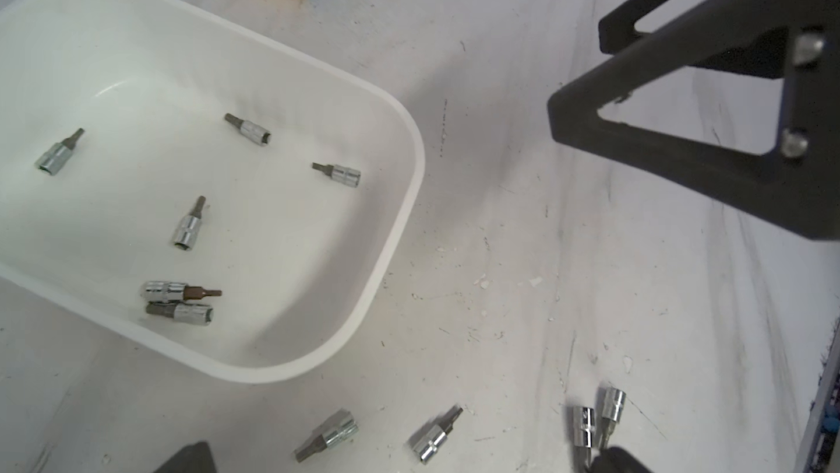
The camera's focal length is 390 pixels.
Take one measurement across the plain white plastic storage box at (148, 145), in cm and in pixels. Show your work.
True span ≈ 16.9 cm
Endpoints: (73, 311), (208, 13)
Span in the image = sqrt((208 - 73)^2 + (311 - 13)^2) = 327 px
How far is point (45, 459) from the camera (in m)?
0.193
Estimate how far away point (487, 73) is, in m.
0.339
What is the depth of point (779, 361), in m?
0.268
